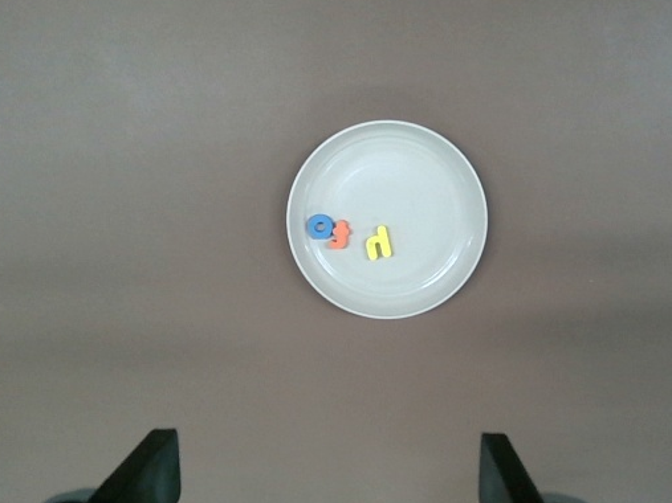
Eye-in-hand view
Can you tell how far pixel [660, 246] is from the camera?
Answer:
500 mm.
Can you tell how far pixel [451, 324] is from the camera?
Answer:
543 mm.
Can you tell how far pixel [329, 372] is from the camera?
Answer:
572 mm.
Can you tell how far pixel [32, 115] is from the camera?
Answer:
550 mm.
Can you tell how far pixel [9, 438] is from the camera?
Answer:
641 mm.
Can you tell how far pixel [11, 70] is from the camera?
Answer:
543 mm.
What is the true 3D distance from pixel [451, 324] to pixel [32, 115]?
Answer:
490 mm.
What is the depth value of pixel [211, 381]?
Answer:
592 mm.
